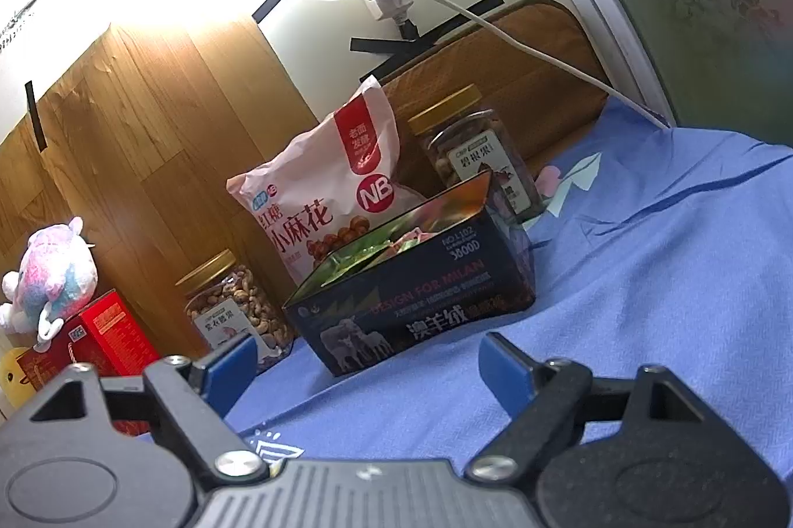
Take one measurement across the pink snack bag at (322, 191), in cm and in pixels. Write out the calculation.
Actual size ≈ 19.6 cm
Edge pixels: (266, 233), (398, 137)
Size in pixels = √((398 - 266)² + (233 - 137)²) = 163 px
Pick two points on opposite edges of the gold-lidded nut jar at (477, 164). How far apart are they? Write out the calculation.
Actual size ≈ 8.7 cm
Edge pixels: (445, 184), (513, 143)
Size in pixels = √((513 - 445)² + (184 - 143)²) = 79 px
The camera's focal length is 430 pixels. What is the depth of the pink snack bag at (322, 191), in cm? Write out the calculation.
Distance = focal length · actual size / size in pixels = 430 · 19.6 / 163 = 51.7 cm
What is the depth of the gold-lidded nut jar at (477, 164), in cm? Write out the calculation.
Distance = focal length · actual size / size in pixels = 430 · 8.7 / 79 = 47.4 cm
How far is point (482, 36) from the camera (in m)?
0.500
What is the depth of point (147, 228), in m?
0.578
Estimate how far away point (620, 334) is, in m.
0.203
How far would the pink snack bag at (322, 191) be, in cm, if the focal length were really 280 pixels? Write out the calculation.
Distance = focal length · actual size / size in pixels = 280 · 19.6 / 163 = 33.7 cm
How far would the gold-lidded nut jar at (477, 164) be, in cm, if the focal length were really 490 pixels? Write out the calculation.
Distance = focal length · actual size / size in pixels = 490 · 8.7 / 79 = 54.0 cm
